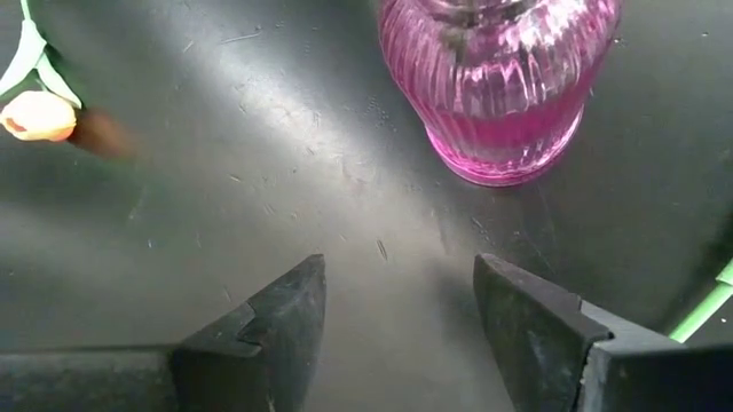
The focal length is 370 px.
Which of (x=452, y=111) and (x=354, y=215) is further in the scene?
(x=354, y=215)

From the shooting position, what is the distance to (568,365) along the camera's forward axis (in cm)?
6.5

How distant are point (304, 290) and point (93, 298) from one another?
0.254 metres

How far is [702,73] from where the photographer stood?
0.150 m

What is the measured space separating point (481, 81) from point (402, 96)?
110mm

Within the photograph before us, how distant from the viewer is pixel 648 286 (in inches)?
5.74

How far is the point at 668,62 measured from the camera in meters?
0.155

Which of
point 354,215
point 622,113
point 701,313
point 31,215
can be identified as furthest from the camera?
point 31,215

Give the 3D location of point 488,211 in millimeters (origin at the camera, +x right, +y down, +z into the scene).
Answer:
(53, 2, 171)

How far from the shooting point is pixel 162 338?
227 mm

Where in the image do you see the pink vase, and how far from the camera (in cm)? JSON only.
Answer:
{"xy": [497, 87], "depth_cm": 8.9}

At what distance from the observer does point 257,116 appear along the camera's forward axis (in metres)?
0.226

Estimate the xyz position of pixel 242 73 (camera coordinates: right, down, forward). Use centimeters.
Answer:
(-8.4, -8.4, 23.5)

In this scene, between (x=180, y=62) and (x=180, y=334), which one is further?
(x=180, y=62)

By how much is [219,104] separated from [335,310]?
0.150 metres

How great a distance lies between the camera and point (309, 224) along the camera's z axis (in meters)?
0.203

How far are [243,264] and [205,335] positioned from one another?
160 mm

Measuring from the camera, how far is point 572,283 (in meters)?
0.155
